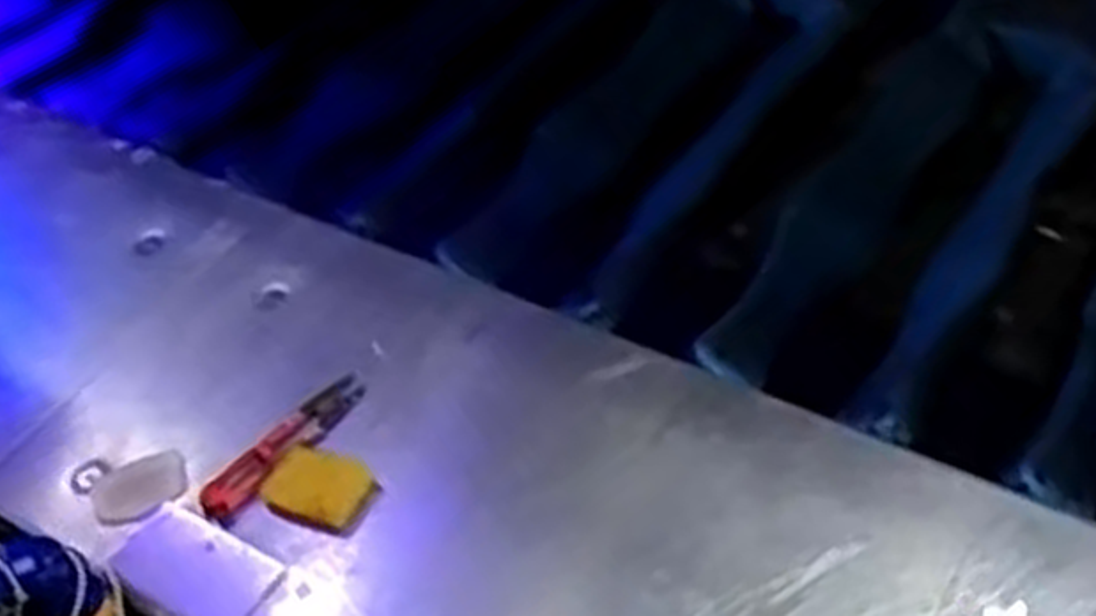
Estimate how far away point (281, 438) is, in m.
0.72
